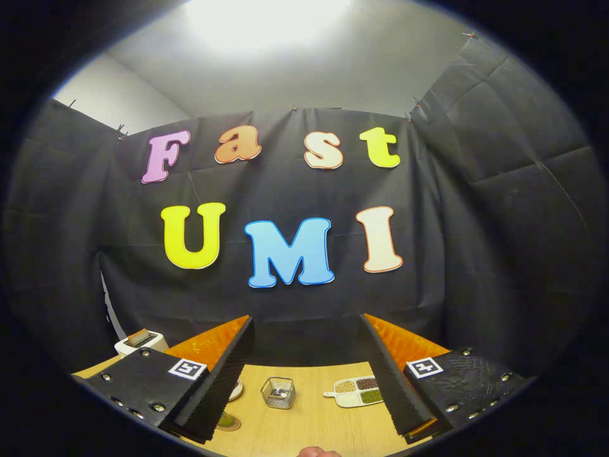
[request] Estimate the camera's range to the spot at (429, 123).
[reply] roughly 70.8 centimeters
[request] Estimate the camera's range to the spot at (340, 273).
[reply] roughly 77.3 centimeters
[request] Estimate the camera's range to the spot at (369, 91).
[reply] roughly 138.3 centimeters
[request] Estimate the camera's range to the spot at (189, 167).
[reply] roughly 85.6 centimeters
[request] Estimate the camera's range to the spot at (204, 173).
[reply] roughly 84.9 centimeters
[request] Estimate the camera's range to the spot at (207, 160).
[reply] roughly 86.2 centimeters
